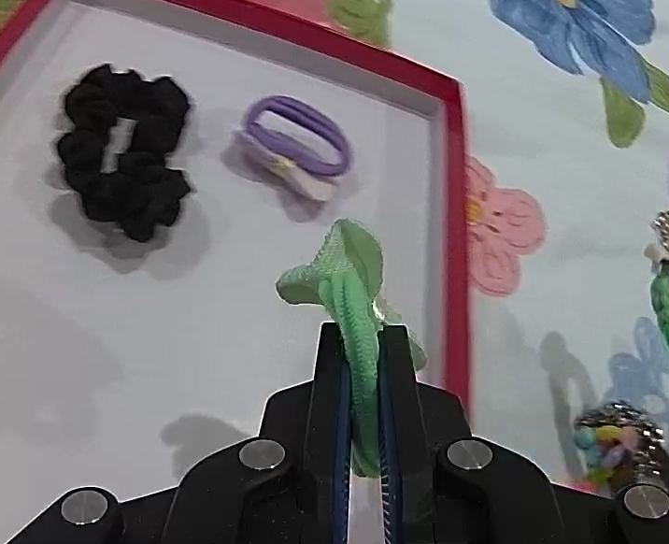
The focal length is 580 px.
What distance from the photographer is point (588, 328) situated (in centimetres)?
28.2

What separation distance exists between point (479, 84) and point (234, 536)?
307 mm

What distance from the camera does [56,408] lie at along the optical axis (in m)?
0.17

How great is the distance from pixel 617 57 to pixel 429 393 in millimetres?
444

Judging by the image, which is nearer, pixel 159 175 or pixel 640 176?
pixel 159 175

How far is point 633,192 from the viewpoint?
356 millimetres

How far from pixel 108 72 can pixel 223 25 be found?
2.88 inches

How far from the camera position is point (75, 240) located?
0.20 metres

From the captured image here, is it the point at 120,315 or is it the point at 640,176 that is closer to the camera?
the point at 120,315

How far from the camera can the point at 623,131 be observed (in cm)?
37.5

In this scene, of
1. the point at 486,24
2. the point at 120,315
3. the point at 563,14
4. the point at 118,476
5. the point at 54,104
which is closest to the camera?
the point at 118,476

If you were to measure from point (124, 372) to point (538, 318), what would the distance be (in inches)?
7.52

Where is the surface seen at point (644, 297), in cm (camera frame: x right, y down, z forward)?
(18.5, 2.0, 31.2)

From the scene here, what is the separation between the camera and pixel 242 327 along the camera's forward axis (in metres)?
0.21

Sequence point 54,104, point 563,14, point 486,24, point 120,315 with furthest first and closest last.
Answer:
point 563,14, point 486,24, point 54,104, point 120,315

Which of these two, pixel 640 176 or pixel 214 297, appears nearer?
pixel 214 297

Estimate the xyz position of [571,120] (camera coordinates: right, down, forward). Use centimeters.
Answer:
(15.6, -9.7, 34.8)

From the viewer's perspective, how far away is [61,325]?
0.606ft

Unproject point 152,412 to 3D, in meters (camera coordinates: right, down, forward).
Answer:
(-0.061, 0.049, 0.186)

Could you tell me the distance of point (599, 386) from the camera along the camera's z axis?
269 mm

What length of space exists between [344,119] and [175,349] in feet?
0.47

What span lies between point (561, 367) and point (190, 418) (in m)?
0.17

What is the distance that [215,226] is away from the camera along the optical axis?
0.23 meters
